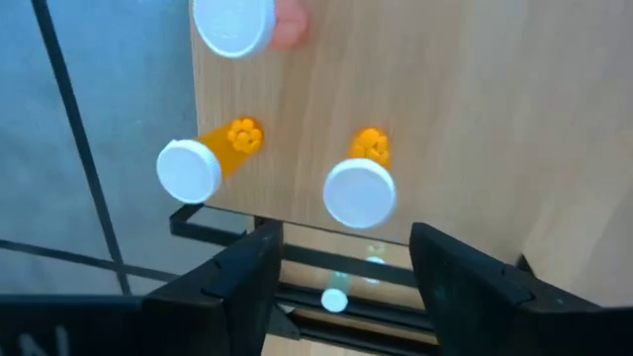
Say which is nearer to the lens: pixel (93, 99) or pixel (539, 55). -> Pixel (539, 55) sits closer.
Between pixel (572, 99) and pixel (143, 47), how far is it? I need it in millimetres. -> I get 1192 millimetres.
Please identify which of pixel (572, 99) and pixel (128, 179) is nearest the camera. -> Looks like pixel (572, 99).
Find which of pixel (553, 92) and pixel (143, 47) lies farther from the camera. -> My answer is pixel (143, 47).
